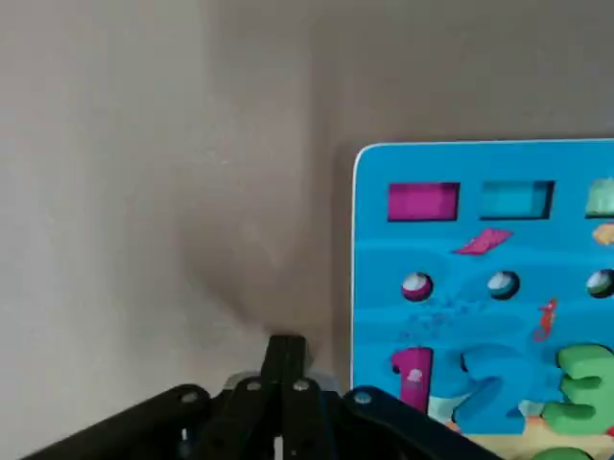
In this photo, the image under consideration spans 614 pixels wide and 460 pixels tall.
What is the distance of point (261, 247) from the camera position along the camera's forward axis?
142mm

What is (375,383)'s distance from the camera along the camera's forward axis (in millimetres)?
156

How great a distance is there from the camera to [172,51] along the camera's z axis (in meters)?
0.122

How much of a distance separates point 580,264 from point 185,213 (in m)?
0.149

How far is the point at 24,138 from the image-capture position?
0.131 metres

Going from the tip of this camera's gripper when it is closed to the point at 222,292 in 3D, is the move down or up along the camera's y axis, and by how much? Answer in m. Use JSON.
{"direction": "up", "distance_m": 0.028}

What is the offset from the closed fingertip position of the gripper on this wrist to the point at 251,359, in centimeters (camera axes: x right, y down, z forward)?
(-1.6, 0.2, 0.1)

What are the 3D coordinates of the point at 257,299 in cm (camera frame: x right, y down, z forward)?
(-2.0, 2.6, 14.8)

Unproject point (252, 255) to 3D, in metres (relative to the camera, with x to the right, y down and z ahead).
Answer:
(-0.021, 0.008, 0.143)

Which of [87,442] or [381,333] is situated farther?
[381,333]

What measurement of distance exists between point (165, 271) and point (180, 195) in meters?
0.032

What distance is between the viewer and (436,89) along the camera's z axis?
4.88 inches

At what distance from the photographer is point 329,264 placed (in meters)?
0.144

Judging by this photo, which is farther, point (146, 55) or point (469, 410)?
point (469, 410)

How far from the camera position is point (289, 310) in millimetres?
150

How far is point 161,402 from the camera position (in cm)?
10.0

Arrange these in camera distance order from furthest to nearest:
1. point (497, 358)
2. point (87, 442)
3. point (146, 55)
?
point (497, 358), point (146, 55), point (87, 442)

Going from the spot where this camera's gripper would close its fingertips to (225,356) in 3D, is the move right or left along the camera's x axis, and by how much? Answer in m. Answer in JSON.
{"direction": "left", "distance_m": 0.026}

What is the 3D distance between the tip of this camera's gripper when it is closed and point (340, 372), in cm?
2.3

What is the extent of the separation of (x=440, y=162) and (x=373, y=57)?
42 mm

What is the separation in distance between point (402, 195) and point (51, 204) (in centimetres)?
13.0

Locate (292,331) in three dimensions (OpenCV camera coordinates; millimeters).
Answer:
(-7, 39, 153)

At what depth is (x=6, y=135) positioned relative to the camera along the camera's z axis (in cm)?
13.1

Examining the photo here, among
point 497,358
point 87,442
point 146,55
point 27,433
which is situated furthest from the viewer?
point 27,433

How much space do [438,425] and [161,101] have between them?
0.424 ft

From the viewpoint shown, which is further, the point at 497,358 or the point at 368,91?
the point at 497,358
